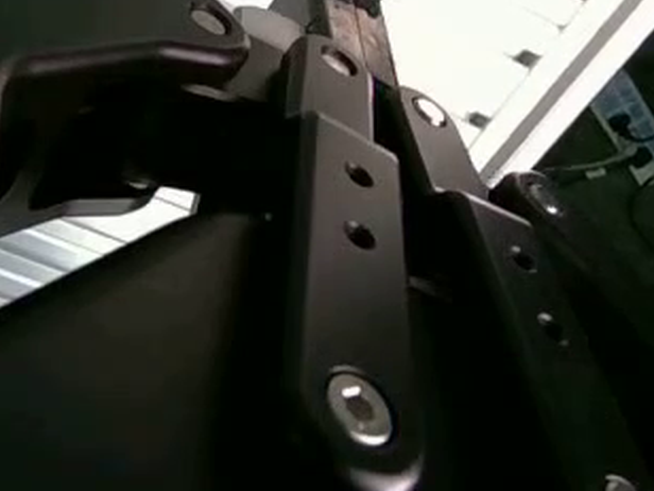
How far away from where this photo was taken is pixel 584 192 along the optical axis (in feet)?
4.988

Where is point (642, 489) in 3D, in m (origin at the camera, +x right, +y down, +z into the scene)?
(0.030, 0.023, 0.084)

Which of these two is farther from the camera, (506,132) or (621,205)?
(621,205)

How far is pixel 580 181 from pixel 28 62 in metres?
1.492

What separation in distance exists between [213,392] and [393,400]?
0.052ft

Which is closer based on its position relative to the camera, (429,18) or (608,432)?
(608,432)

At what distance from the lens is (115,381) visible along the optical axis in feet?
0.231

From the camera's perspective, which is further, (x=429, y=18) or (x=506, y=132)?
(x=506, y=132)

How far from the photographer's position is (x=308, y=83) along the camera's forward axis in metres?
0.116

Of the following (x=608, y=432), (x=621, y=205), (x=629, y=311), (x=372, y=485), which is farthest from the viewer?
(x=621, y=205)

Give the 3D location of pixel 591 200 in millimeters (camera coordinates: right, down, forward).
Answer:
(467, -82, 1533)

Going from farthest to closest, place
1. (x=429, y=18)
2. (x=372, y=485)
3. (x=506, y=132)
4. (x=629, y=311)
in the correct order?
(x=506, y=132)
(x=429, y=18)
(x=629, y=311)
(x=372, y=485)

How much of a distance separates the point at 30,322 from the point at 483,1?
1.116ft

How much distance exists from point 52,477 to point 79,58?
0.051m

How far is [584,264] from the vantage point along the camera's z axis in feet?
0.402

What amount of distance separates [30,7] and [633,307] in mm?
89

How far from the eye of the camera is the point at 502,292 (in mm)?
98

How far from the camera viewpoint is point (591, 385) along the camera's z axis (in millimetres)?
93

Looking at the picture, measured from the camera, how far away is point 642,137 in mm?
1426

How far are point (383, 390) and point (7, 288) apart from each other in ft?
1.510

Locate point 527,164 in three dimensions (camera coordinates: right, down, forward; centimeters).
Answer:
(10.2, -4.2, 43.9)

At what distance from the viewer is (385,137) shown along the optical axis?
0.131m

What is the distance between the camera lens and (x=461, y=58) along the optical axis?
0.396m
